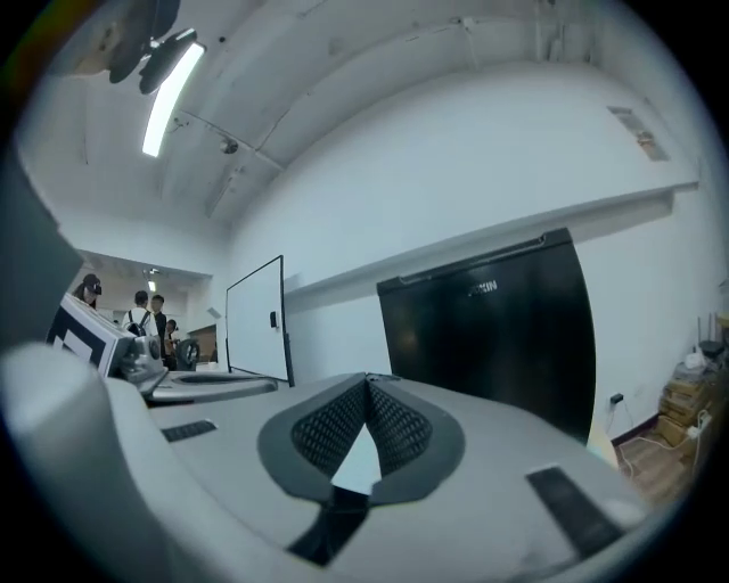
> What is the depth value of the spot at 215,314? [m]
2.2 m.
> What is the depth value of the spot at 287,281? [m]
1.3 m.
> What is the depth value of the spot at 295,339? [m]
1.4 m.
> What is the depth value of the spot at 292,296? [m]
1.4 m.
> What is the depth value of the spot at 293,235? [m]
1.4 m.
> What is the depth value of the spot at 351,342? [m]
1.1 m.
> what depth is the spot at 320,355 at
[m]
1.3 m.
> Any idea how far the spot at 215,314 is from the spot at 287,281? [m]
2.0 m.
